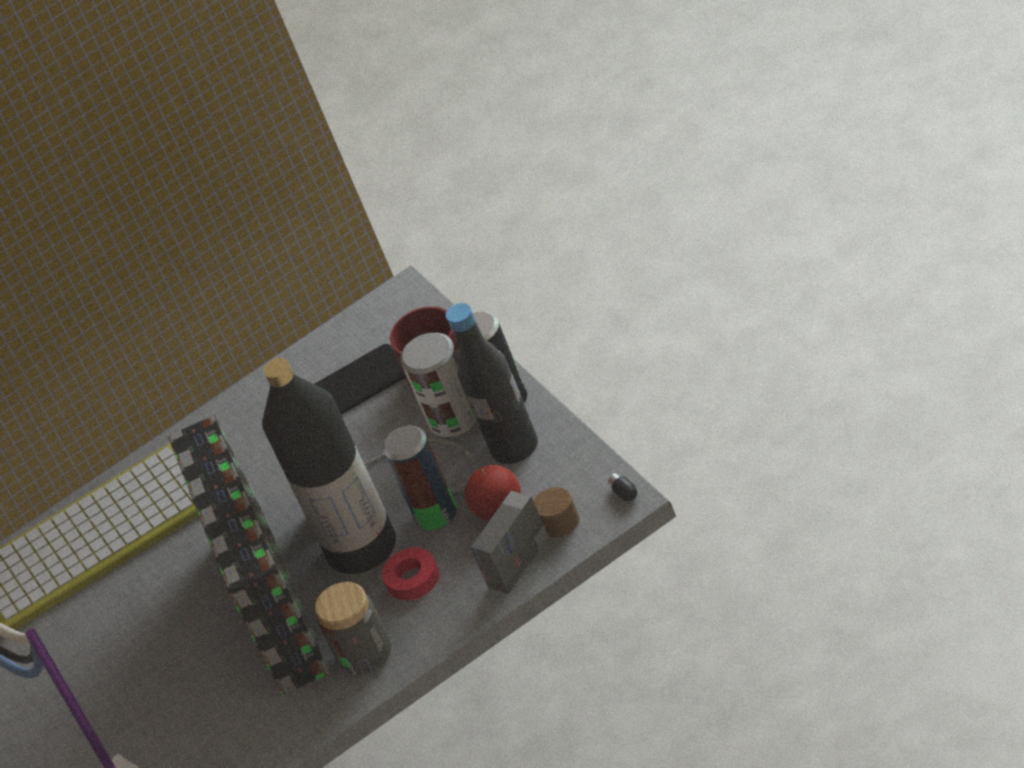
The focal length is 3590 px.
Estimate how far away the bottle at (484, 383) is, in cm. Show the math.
Real span: about 6.0 cm
Edge pixels: (464, 392), (511, 373)
Apparent span = sqrt((511 - 464)^2 + (392 - 373)^2) = 51 px
Depth = focal length * real span / apparent span = 3590 * 6.0 / 51 = 422.4 cm
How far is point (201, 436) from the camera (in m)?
4.18
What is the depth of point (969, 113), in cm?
547.8
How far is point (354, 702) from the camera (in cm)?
408.6
